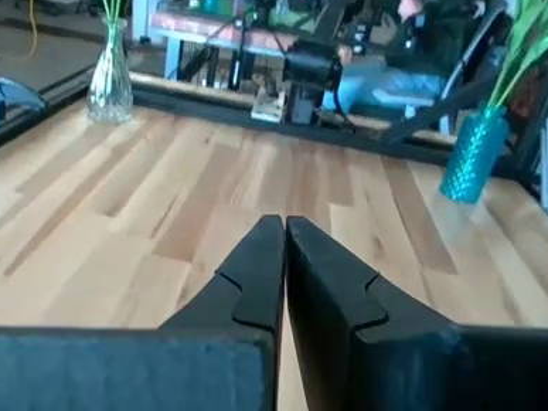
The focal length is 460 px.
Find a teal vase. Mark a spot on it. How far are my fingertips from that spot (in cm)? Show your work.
Where the fingertips would meet: at (287, 240), depth: about 11.0 cm
Teal vase: at (486, 128), depth: about 59.8 cm
Ahead = object depth - fingertip depth = 59.8 - 11.0 = 48.8 cm
Right of the fingertips: about 30.6 cm
Down from the fingertips: about -6.0 cm
Straight-line distance = sqrt(ahead^2 + right^2 + down^2) = sqrt(48.8^2 + 30.6^2 + (-6.0)^2) = 57.9 cm
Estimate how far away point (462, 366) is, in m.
0.04
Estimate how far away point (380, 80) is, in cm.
198.9
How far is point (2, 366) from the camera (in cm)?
3.5
